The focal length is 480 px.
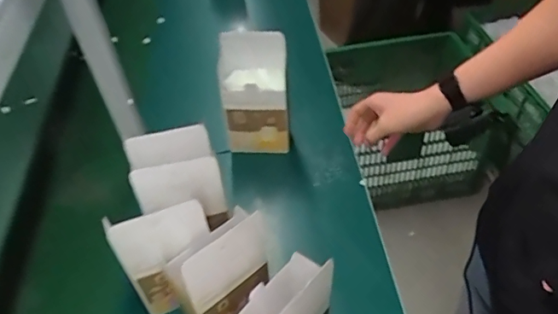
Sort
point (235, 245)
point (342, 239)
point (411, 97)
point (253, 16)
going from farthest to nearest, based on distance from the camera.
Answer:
point (253, 16) > point (342, 239) > point (411, 97) > point (235, 245)

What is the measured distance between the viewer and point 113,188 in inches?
35.15

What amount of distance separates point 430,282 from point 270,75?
1.059 metres

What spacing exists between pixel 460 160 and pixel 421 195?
7.67 inches

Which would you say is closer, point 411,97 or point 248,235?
point 248,235

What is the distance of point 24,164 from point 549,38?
45.56 inches

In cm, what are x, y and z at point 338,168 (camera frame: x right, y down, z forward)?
(11.4, 2.2, 92.2)

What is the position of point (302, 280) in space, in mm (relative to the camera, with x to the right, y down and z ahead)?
(29, 152, 591)

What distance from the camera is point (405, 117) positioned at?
68.6 centimetres

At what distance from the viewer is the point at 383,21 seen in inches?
70.83

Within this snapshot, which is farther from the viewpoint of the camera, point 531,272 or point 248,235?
point 248,235

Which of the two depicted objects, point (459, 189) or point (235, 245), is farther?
point (459, 189)

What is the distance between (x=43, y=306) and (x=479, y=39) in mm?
1723

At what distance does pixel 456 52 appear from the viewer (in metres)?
1.844

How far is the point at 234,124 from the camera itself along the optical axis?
0.900 m

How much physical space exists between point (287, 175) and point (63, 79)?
72.3 centimetres

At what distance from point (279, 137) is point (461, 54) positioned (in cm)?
122.3

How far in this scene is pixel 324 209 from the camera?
2.950ft

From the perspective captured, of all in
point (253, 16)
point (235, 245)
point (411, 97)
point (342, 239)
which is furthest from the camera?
point (253, 16)

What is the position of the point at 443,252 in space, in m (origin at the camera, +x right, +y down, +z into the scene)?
(0.559, 0.326, 1.627)

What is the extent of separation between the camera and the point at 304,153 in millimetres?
949

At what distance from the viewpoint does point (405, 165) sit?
1.576m

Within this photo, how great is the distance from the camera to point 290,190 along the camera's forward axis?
0.915m
